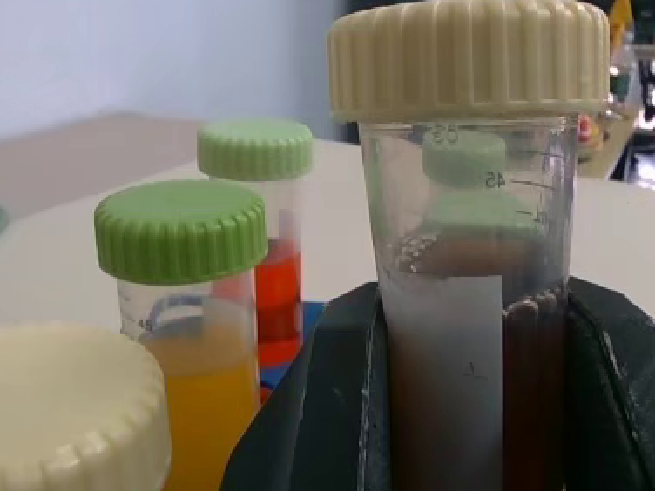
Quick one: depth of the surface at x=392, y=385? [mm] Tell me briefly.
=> 82 mm from the camera.
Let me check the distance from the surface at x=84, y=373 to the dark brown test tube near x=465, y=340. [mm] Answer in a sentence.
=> The distance is about 53 mm.
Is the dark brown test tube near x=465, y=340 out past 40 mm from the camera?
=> yes
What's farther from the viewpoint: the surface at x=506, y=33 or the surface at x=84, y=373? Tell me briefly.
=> Farther: the surface at x=84, y=373
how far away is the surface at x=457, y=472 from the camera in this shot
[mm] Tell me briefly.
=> 78 mm from the camera.
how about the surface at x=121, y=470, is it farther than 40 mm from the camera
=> yes
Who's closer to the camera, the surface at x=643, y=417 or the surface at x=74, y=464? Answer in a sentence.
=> The surface at x=643, y=417 is in front.
